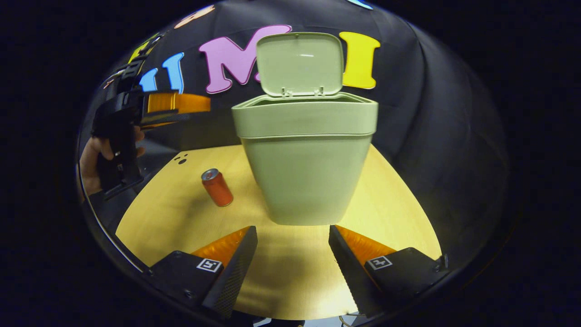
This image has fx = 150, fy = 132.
| true distance the spot at (257, 88) to the spot at (269, 86) | 222 millimeters. |
| depth of the spot at (269, 86) | 293 millimeters. |
| the spot at (224, 257) → the spot at (267, 240) length | 243 millimeters. |
